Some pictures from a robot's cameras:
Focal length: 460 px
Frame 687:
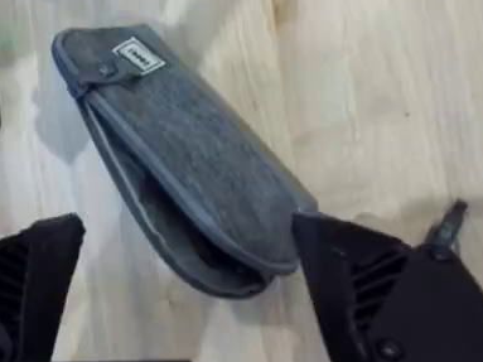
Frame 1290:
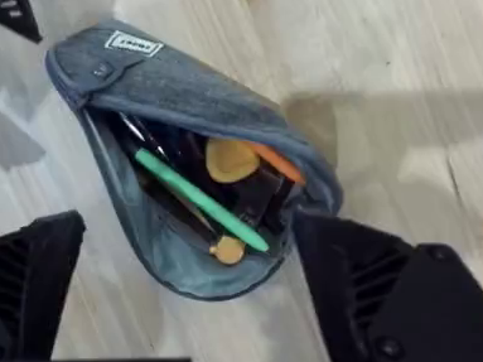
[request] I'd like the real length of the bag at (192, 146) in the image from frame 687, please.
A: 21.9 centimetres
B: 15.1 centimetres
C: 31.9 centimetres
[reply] A
